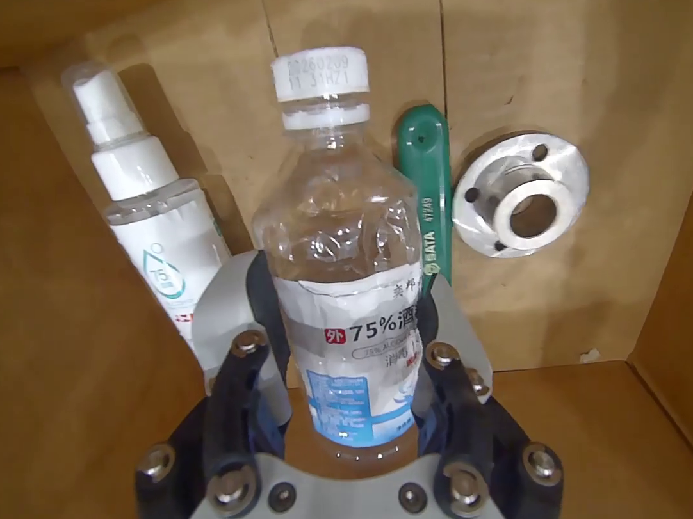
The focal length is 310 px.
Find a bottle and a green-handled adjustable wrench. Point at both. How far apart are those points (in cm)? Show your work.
Bottle: at (161, 218), depth ≈ 11.8 cm
Green-handled adjustable wrench: at (423, 138), depth ≈ 12.2 cm
Offset in the image plane ≈ 10.9 cm
Depth offset = 12.2 − 11.8 = 0.4 cm
Straight-line distance = √(offset in the image plane² + depth offset²) = √(10.9² + 0.4²) = 10.9 cm
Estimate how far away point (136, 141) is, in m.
0.11
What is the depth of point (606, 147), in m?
0.12
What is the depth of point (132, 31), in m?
0.11
